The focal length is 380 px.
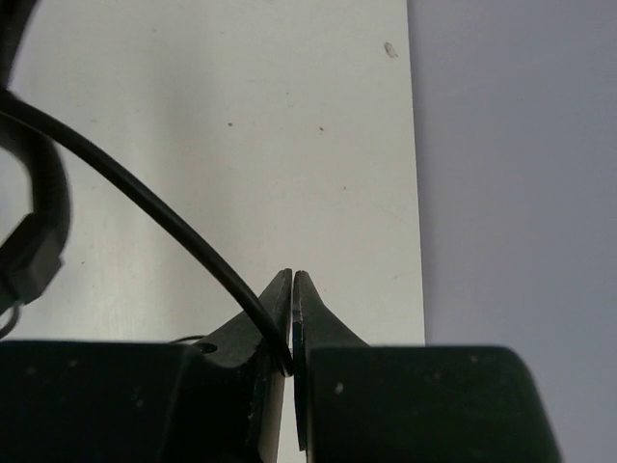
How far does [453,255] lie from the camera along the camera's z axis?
0.62 meters

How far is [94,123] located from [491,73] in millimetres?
533

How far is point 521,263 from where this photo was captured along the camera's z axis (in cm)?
53.0

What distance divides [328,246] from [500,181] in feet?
0.89

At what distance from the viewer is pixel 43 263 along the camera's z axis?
0.489 feet

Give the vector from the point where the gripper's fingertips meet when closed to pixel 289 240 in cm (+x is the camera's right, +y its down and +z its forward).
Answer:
(-1.9, -1.2, 35.3)

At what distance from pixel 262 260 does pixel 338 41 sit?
35.3 centimetres

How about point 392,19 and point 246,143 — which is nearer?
point 246,143

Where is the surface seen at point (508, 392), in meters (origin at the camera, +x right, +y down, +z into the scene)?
(0.017, 0.013, 0.031)

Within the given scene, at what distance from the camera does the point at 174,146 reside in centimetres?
41.9

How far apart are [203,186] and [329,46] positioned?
0.29 m

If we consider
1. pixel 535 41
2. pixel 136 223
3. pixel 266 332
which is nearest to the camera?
pixel 266 332

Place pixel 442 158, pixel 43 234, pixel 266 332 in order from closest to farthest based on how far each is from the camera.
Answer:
1. pixel 266 332
2. pixel 43 234
3. pixel 442 158

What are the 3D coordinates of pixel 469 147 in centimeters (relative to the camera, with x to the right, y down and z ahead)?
(25.2, -14.1, 58.8)

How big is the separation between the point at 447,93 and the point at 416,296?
34.2 cm

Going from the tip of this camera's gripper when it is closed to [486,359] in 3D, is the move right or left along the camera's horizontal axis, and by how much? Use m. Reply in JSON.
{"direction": "right", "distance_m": 0.022}

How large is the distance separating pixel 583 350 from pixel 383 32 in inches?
21.85

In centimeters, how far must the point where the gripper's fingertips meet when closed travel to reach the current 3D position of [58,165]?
11.1

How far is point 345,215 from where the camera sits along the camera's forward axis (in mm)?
560

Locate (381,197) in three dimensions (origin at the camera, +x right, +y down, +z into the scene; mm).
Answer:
(116, -64, 605)

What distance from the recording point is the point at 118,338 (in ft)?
1.24

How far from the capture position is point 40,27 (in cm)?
35.2

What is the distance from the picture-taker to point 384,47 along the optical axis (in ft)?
2.05

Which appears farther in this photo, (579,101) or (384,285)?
(384,285)

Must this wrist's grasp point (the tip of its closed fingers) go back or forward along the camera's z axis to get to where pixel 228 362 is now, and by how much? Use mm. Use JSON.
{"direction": "back", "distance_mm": 110}

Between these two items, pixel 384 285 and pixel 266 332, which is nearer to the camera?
pixel 266 332

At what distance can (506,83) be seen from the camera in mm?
537
